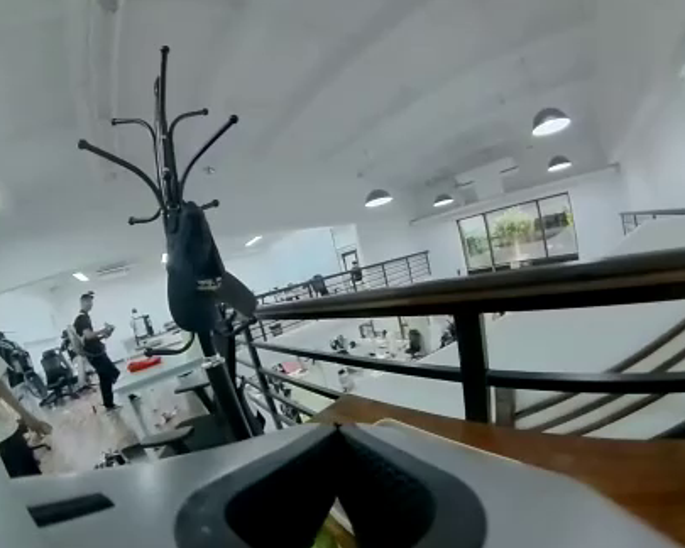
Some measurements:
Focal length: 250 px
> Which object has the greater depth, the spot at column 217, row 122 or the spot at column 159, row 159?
spot at column 217, row 122
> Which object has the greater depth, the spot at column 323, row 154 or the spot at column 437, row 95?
spot at column 323, row 154
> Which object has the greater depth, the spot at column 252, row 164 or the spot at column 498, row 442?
spot at column 252, row 164
